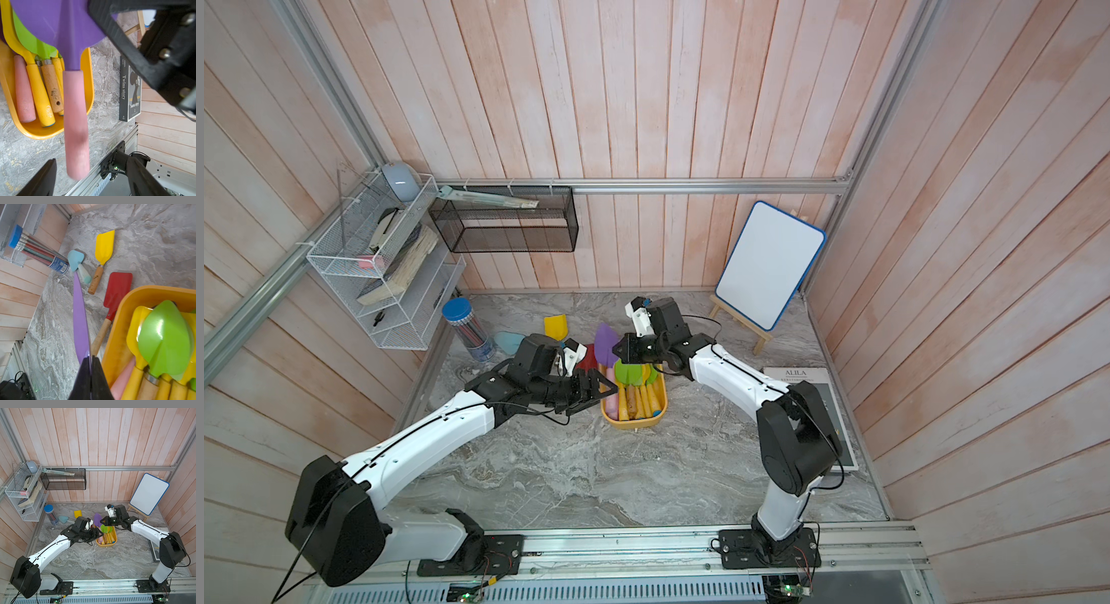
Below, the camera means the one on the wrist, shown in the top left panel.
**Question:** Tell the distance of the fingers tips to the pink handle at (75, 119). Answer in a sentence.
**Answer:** The pink handle at (75, 119) lies roughly 4.0 centimetres from the fingertips.

